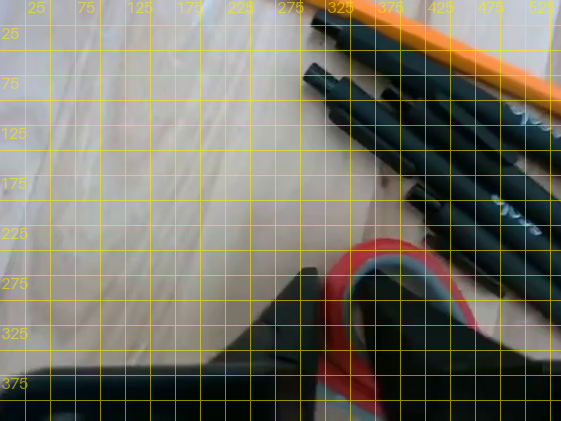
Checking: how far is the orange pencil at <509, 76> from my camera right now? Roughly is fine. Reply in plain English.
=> Measured from the camera, the orange pencil at <509, 76> is 11 centimetres away.
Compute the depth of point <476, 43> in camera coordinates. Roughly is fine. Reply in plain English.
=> The picture puts point <476, 43> at a depth of 12 centimetres.
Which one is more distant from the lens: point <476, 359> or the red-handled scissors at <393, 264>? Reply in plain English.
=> Seen from the camera, of point <476, 359> and the red-handled scissors at <393, 264> the further one is the red-handled scissors at <393, 264>.
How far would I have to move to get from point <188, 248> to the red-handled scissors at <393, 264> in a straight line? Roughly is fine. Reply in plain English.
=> Measured point to point, point <188, 248> and the red-handled scissors at <393, 264> are 6 centimetres apart.
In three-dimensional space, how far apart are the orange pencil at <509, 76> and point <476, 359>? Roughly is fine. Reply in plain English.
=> The straight-line distance between the orange pencil at <509, 76> and point <476, 359> is 10 centimetres.
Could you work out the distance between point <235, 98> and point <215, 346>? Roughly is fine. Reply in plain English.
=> The real-world distance between point <235, 98> and point <215, 346> is approximately 7 centimetres.
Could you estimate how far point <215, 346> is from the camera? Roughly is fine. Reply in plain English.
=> The camera sees point <215, 346> at a depth of 11 centimetres.
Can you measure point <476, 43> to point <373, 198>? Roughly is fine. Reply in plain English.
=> distance from point <476, 43> to point <373, 198> is roughly 6 centimetres
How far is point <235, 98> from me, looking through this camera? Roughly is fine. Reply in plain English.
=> In this image, the depth of point <235, 98> is roughly 11 centimetres.
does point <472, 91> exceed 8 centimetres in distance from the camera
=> Yep.
